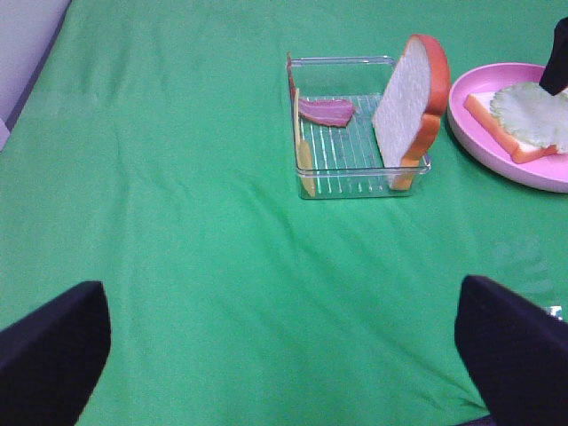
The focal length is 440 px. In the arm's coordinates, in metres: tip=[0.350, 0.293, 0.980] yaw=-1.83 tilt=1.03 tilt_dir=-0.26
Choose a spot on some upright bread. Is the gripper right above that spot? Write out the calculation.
Upright bread: at (409, 98)
Spot straight below the gripper: below the image
Error right in the image ≈ 0.129 m
Error up in the image ≈ 0.287 m
Image right, in the arm's axes = (cos(yaw), sin(yaw)) = (cos(-1.83), sin(-1.83)) = (-0.256, -0.967)
Image up, in the arm's axes = (-sin(yaw), cos(yaw)) = (0.967, -0.256)
Move = error right × image right + error up × image up = 0.129 × (-0.256, -0.967) + 0.287 × (0.967, -0.256) = (0.245, -0.198) m
Goal = tip + move = (0.350, 0.293) + (0.245, -0.198) = (0.595, 0.095) m
Distance to move = √(0.245² + (-0.198)²) = 0.315 m
Lined up (within 0.02 m)? 0.315 ≥ 0.02, so no
